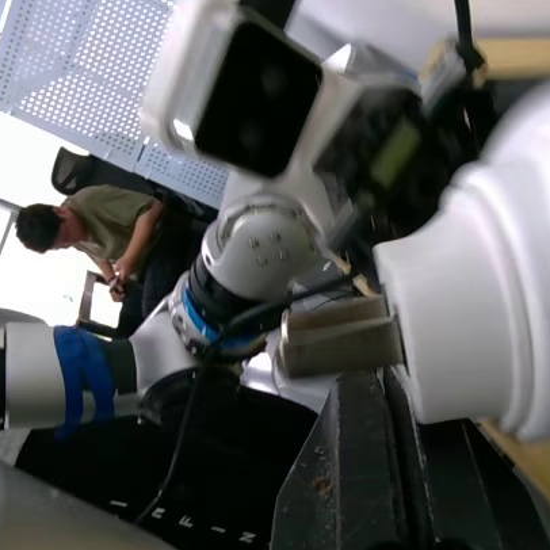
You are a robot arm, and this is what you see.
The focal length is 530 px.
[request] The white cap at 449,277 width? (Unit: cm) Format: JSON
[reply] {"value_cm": 1.5}
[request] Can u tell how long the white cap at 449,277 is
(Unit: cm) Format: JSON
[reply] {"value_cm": 2.7}
